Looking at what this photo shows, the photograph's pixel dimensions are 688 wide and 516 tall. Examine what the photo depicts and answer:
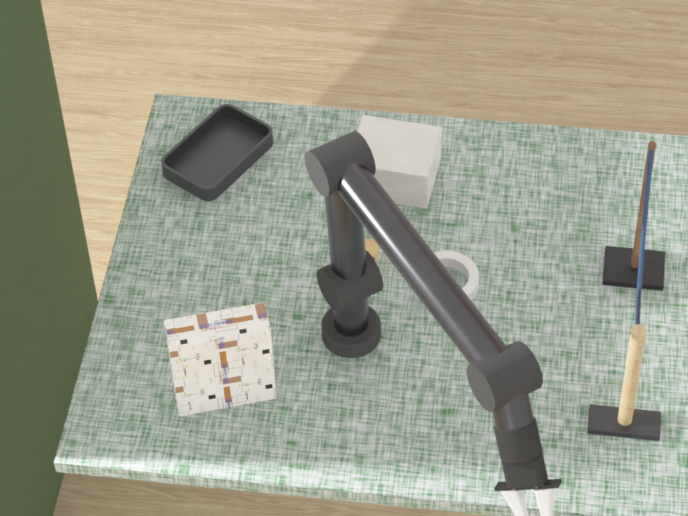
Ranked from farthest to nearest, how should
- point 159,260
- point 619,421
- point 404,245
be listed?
point 159,260 → point 619,421 → point 404,245

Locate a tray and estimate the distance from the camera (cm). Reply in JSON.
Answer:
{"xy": [217, 152], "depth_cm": 343.7}

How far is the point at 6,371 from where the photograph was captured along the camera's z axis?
3.405 meters

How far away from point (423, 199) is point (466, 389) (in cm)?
39.7

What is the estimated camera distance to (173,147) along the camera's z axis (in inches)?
134.13

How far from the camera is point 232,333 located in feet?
9.654

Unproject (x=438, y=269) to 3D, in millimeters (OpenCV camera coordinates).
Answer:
(136, 17, 2755)

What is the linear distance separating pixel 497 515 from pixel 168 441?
0.533 meters

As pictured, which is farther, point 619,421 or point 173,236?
point 173,236

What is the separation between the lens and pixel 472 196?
336.0 cm

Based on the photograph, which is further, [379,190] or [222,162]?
[222,162]

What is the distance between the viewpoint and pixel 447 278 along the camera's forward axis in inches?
108.30

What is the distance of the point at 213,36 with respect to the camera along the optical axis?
15.500 feet

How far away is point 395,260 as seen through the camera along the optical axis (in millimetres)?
2782

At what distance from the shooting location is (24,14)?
3.320 m

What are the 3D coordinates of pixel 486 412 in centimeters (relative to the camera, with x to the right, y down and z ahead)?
(22.8, 24.7, 306.1)

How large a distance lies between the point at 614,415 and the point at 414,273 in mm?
484

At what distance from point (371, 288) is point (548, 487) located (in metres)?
0.484
